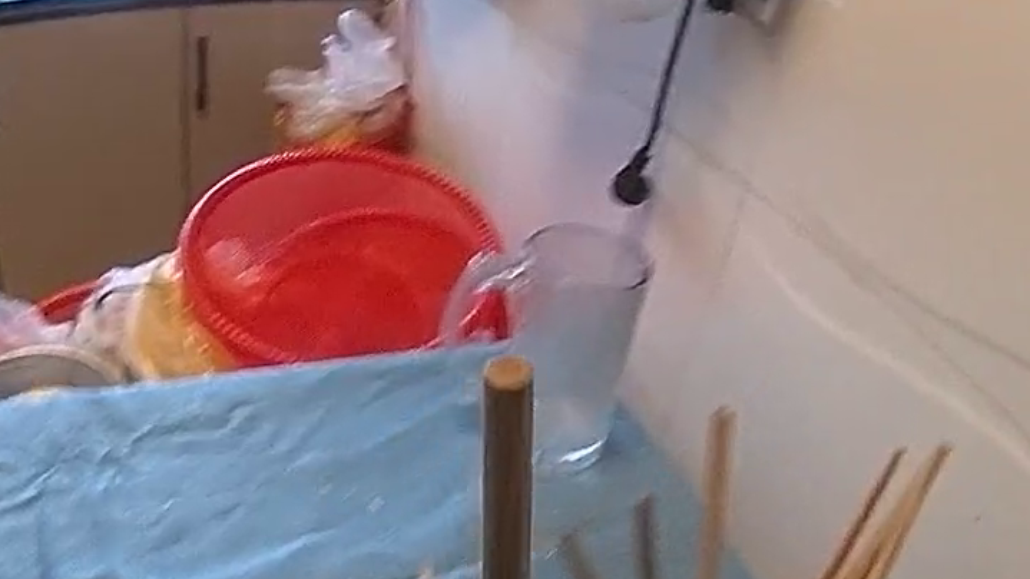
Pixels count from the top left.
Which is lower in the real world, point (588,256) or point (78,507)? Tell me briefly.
The one that's lower is point (78,507).
